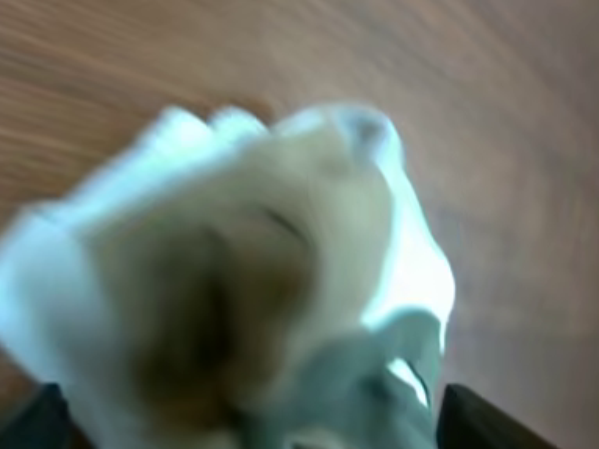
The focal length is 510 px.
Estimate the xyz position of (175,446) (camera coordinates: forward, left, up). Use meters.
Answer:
(0.117, 0.029, -0.053)

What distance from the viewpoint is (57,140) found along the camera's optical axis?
123mm

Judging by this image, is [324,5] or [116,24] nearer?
[116,24]

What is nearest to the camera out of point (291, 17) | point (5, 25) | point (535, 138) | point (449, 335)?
point (5, 25)

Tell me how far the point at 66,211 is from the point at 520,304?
0.275 meters

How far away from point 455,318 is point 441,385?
3.4 cm

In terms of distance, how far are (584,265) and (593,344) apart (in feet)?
0.245

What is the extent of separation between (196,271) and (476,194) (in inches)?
7.53

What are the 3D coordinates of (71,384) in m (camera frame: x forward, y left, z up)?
(0.119, 0.056, -0.039)

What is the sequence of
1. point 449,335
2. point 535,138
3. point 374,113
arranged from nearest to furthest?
point 374,113 < point 449,335 < point 535,138

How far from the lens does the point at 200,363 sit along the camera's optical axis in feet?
0.385

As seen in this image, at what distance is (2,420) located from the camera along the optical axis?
0.073m

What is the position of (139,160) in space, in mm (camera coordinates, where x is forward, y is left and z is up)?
(138, 44, 18)

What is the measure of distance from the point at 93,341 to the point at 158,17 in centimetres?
9.0

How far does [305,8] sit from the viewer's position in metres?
0.178

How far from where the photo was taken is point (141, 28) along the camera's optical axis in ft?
0.448

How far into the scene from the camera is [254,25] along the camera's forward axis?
0.536ft

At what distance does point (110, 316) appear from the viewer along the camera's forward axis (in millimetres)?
118

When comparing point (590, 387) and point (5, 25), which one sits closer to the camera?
point (5, 25)

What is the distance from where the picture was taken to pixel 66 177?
12.5cm

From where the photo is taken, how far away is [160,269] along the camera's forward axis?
0.120 metres

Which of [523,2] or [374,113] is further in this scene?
[523,2]
